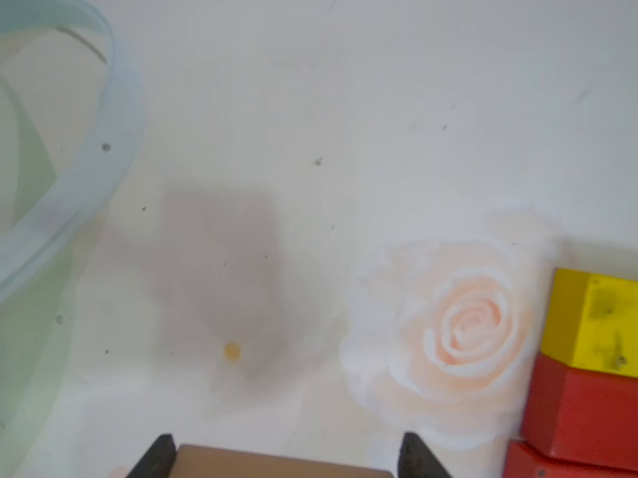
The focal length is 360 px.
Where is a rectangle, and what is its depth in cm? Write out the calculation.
Position in the image: (597, 418)
Opposite edges: (616, 468), (635, 379)
Size in pixels = sqrt((635 - 616)^2 + (468 - 379)^2) = 91 px
Real size: about 2.9 cm
Distance from the camera = focal length * real size / size in pixels = 360 * 2.9 / 91 = 11.5 cm
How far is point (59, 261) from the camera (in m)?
0.13
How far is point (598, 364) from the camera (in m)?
0.12
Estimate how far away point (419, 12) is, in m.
0.13
